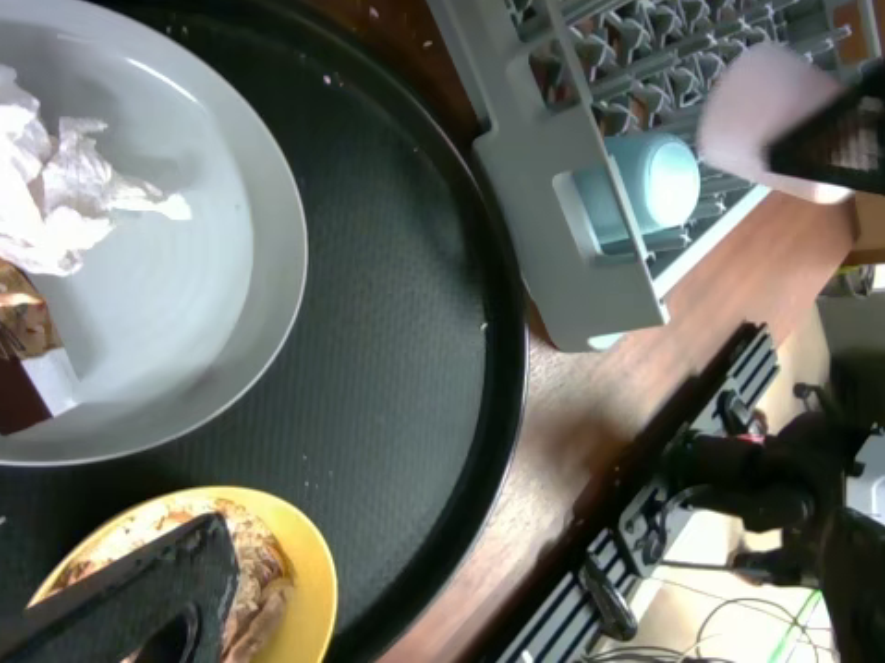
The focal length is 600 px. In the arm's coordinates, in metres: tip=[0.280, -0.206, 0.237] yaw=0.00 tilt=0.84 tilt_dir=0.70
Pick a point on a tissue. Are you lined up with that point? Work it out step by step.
Tissue: at (32, 189)
Where the gripper would land if lowered vertically: (196, 419)
Offset right in the picture ≈ -0.062 m
Offset up in the picture ≈ 0.090 m
Picture right, in the arm's axes = (cos(yaw), sin(yaw)) = (cos(0.00), sin(0.00)) = (1.000, 0.000)
Picture up, in the arm's axes = (-sin(yaw), cos(yaw)) = (0.000, 1.000)
Move = offset right × picture right + offset up × picture up = -0.062 × (1.000, 0.000) + 0.090 × (0.000, 1.000) = (-0.062, 0.090) m
Target = tip + move = (0.280, -0.206) + (-0.062, 0.090) = (0.218, -0.116) m
Distance to move = √((-0.062)² + 0.090²) = 0.109 m
Lined up (within 0.02 m)? 0.109 ≥ 0.02, so no
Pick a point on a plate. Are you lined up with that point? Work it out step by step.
Plate: at (174, 309)
Where the gripper would land if lowered vertically: (196, 419)
Offset right in the picture ≈ -0.008 m
Offset up in the picture ≈ 0.051 m
Picture right, in the arm's axes = (cos(yaw), sin(yaw)) = (cos(0.00), sin(0.00)) = (1.000, 0.000)
Picture up, in the arm's axes = (-sin(yaw), cos(yaw)) = (0.000, 1.000)
Move = offset right × picture right + offset up × picture up = -0.008 × (1.000, 0.000) + 0.051 × (0.000, 1.000) = (-0.008, 0.051) m
Target = tip + move = (0.280, -0.206) + (-0.008, 0.051) = (0.272, -0.155) m
Distance to move = √((-0.008)² + 0.051²) = 0.052 m
Lined up (within 0.02 m)? 0.052 ≥ 0.02, so no
